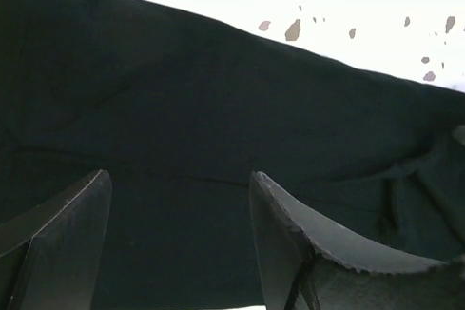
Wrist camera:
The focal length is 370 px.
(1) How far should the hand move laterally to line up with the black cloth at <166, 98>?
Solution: Left: 1.7 centimeters
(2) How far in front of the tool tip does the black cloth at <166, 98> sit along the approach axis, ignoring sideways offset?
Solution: 12.6 centimeters
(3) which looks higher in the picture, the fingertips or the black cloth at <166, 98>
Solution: The black cloth at <166, 98>
